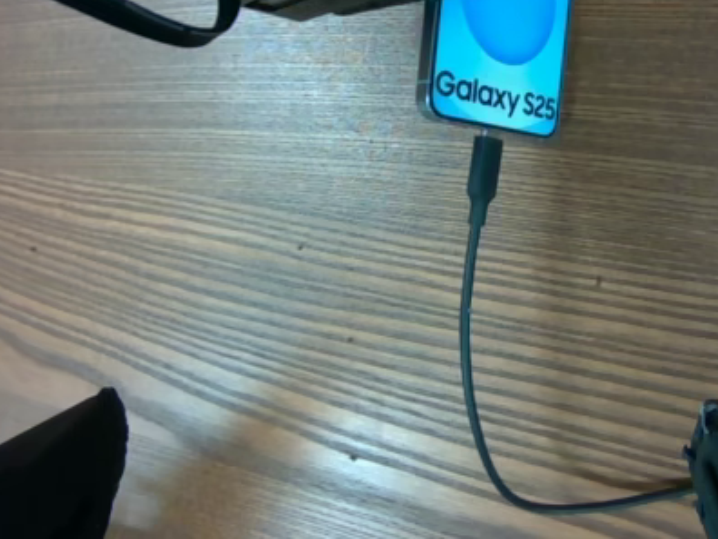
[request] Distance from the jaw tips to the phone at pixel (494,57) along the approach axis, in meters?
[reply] 0.151 meters in the pointing direction.
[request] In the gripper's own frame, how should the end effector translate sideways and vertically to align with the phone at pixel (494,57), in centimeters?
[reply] The gripper should go 3.1 centimeters to the right and 3.2 centimeters up.
